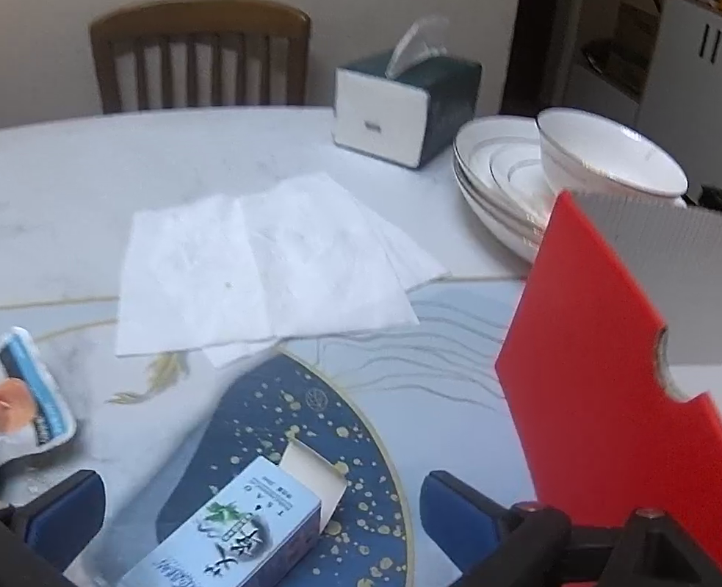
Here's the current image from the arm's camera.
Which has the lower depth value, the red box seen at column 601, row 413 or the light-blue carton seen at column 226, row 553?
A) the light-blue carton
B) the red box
A
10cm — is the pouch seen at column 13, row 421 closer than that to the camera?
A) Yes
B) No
B
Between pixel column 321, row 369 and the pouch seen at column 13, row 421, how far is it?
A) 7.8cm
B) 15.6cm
B
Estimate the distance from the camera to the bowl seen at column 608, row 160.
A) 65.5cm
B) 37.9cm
B
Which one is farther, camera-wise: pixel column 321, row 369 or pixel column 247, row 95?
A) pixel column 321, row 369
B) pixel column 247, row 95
B
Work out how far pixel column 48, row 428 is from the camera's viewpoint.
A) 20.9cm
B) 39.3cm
A
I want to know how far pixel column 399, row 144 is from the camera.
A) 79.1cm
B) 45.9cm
B
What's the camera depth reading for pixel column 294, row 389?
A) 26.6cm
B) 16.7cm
A
